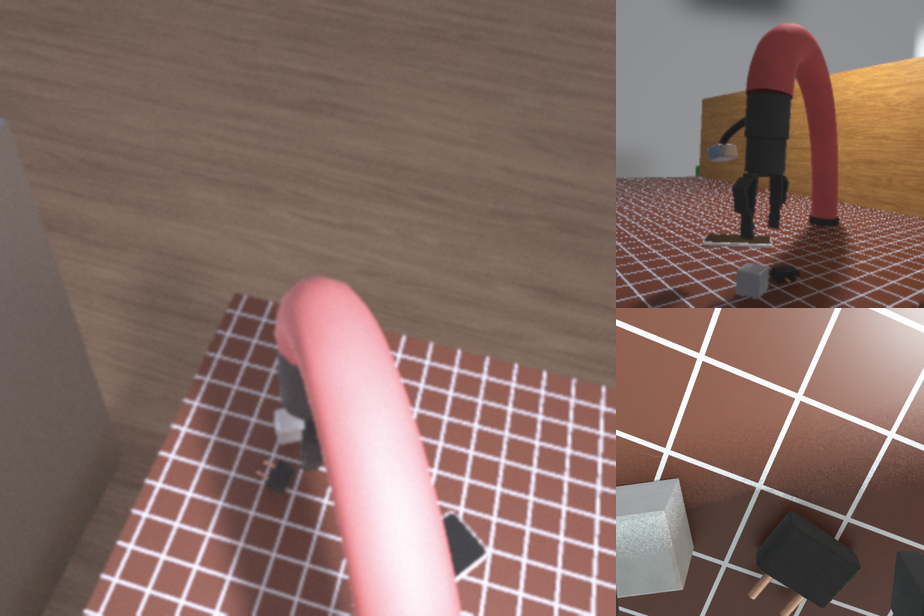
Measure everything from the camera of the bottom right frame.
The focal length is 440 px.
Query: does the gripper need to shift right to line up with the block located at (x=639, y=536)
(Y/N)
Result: N
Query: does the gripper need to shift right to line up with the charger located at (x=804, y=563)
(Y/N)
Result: Y
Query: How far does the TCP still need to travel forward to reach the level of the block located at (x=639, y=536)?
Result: The block located at (x=639, y=536) is 4.0 cm ahead.
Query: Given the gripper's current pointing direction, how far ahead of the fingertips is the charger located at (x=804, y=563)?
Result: Roughly 5.8 cm.
